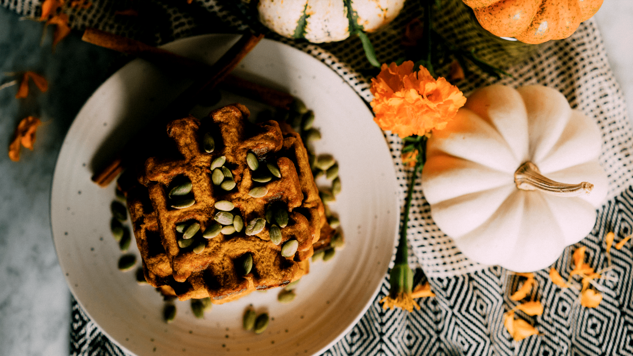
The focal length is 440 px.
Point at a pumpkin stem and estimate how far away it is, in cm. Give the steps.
Pixel: (546, 184)
Edge pixels: (515, 174), (589, 192)
Apparent size = √((589 - 515)² + (192 - 174)²) = 76 px
Physical size ≈ 4.4 cm
Distance from the camera = focal length · physical size / apparent size = 440 · 4.4 / 76 = 25.5 cm
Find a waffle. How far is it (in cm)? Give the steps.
Pixel: (250, 208)
Edge pixels: (140, 250), (309, 165)
Apparent size = √((309 - 140)² + (250 - 165)²) = 189 px
Physical size ≈ 10.3 cm
Distance from the camera = focal length · physical size / apparent size = 440 · 10.3 / 189 = 24.0 cm
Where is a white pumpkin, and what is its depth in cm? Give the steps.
Pixel: (498, 186)
Edge pixels: (480, 262), (551, 89)
Apparent size = √((551 - 480)² + (262 - 89)²) = 187 px
Physical size ≈ 11.8 cm
Distance from the camera = focal length · physical size / apparent size = 440 · 11.8 / 187 = 27.8 cm
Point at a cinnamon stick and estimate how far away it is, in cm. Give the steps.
Pixel: (183, 98)
Edge pixels: (92, 178), (251, 33)
Apparent size = √((251 - 92)² + (178 - 33)²) = 215 px
Physical size ≈ 13.3 cm
Distance from the camera = focal length · physical size / apparent size = 440 · 13.3 / 215 = 27.2 cm
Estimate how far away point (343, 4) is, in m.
0.263
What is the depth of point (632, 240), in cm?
33.2
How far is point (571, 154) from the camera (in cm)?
27.5
